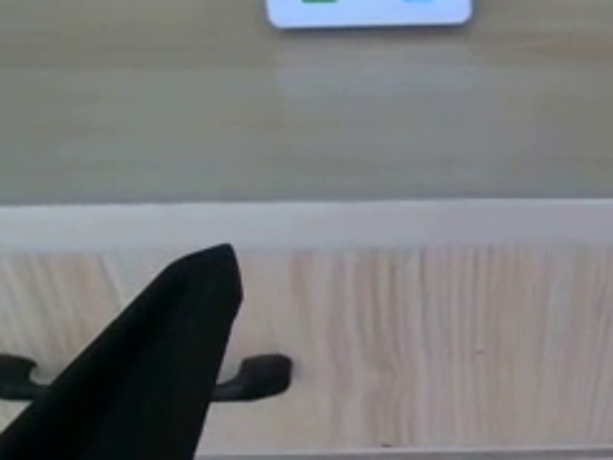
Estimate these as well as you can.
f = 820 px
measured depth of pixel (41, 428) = 9.3 centimeters
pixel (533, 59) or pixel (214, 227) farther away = pixel (533, 59)
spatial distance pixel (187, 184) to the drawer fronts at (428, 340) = 10.9 centimeters
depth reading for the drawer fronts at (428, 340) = 33.0 centimeters
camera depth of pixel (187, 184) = 31.5 centimeters
